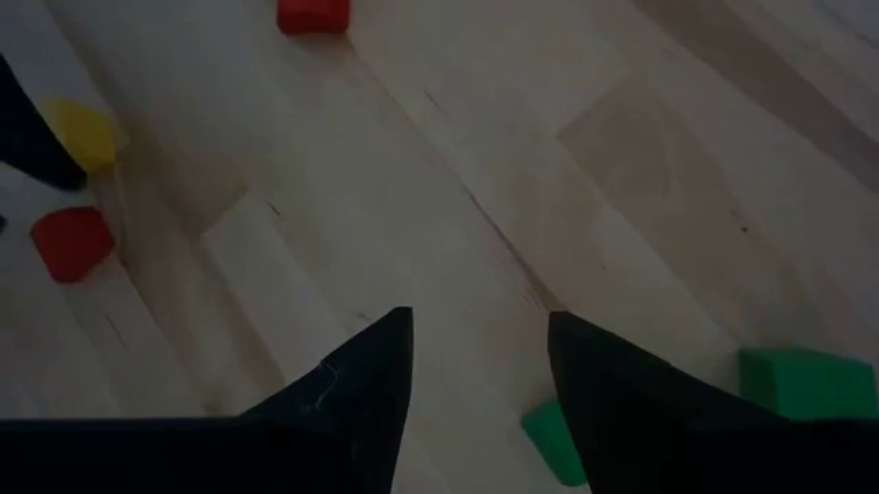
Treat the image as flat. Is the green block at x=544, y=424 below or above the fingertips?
Below.
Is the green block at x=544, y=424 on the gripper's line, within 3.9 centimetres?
No.
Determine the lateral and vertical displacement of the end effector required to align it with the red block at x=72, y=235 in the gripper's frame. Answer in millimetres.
left by 220, down by 25
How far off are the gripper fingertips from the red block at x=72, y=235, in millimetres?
263
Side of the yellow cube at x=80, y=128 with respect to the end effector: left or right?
left
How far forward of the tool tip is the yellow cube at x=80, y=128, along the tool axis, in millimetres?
164
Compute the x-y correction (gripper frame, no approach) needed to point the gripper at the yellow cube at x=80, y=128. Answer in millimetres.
left by 217, up by 31
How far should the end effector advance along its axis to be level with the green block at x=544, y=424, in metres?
0.053
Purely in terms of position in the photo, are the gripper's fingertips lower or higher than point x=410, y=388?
Higher.
